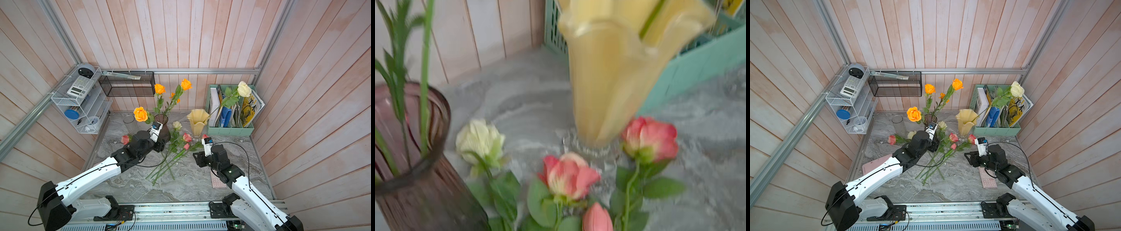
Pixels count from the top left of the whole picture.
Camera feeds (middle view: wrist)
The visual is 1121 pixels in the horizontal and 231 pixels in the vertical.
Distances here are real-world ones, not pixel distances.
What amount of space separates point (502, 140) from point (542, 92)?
136 mm

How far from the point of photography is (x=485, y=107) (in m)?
0.491

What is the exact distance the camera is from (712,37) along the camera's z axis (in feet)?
1.742

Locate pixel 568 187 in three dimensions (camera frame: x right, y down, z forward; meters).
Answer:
(0.008, 0.087, 0.351)

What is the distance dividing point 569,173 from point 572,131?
0.389 ft

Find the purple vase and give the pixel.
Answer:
[430,224]

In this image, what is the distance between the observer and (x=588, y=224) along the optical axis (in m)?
0.332

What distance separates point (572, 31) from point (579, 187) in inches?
7.12

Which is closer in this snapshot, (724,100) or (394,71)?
(394,71)

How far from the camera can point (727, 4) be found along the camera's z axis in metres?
0.583

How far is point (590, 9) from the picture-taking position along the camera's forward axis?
0.321m

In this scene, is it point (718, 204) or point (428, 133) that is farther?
point (718, 204)

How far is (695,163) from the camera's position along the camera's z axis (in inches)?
17.32

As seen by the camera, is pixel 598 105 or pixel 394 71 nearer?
pixel 394 71

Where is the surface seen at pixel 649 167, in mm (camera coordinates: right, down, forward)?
(118, 69, 397)

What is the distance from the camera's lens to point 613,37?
247 mm

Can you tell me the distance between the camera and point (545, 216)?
0.338 m

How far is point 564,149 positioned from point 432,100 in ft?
0.873
